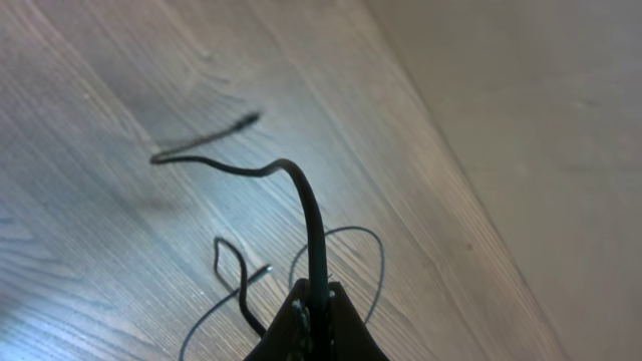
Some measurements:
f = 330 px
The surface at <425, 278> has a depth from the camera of 587 mm.
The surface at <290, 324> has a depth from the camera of 66 mm.
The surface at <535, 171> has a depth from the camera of 491 mm.
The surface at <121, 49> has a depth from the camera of 376 mm.
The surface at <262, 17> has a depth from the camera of 443 mm.
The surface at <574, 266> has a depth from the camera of 552 mm.
